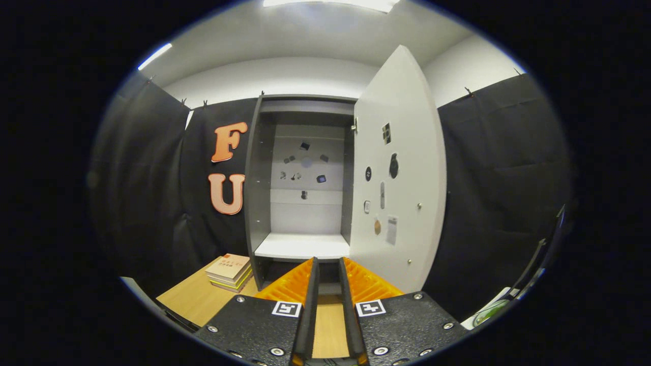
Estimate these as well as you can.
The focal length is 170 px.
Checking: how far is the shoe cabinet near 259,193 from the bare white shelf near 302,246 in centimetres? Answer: The segment joining the shoe cabinet near 259,193 and the bare white shelf near 302,246 has a length of 26.2 cm.
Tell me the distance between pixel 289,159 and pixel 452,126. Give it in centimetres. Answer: Straight-line distance, pixel 289,159 to pixel 452,126: 102.6 cm.
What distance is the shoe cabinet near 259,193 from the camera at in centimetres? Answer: The range from the camera to the shoe cabinet near 259,193 is 54.1 cm.
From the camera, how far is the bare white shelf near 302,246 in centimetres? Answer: Judging by eye, the bare white shelf near 302,246 is 54.7 cm from the camera.
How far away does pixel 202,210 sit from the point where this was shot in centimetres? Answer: Pixel 202,210 appears at a camera distance of 82.1 cm.
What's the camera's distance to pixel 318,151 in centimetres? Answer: In this image, the depth of pixel 318,151 is roughly 75.4 cm.
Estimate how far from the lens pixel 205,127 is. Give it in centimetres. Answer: The scene depth at pixel 205,127 is 83.9 cm.
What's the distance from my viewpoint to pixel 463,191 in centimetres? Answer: The range from the camera to pixel 463,191 is 73.8 cm.
